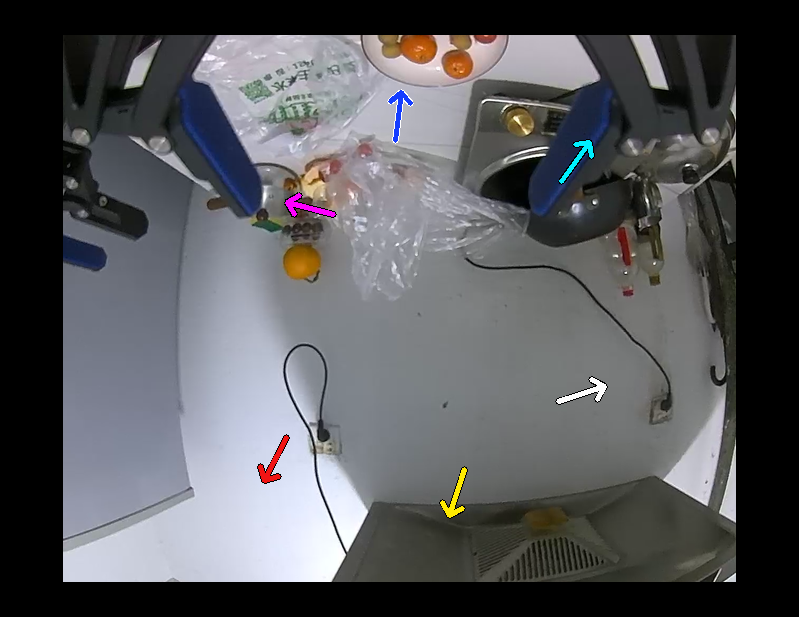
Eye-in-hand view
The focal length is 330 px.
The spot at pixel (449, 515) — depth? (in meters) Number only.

0.753

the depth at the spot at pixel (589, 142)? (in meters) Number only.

0.067

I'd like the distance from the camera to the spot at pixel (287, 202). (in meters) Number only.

0.641

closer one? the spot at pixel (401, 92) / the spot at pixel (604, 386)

spot at pixel (401, 92)

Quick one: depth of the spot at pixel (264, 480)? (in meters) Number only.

0.854

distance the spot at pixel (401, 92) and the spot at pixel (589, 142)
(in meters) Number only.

0.460

